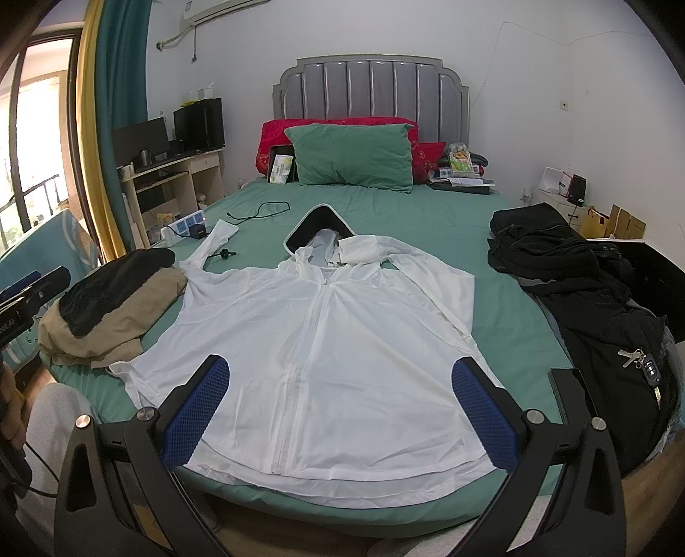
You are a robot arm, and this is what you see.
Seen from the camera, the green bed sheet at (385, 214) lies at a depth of 0.900 m.
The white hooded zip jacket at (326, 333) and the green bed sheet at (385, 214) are 0.609 m apart.
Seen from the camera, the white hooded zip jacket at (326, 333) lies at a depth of 0.418 m.
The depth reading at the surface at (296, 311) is 0.467 m.
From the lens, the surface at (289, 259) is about 0.619 m away.
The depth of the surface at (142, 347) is 0.383 m.
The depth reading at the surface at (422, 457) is 0.234 m.
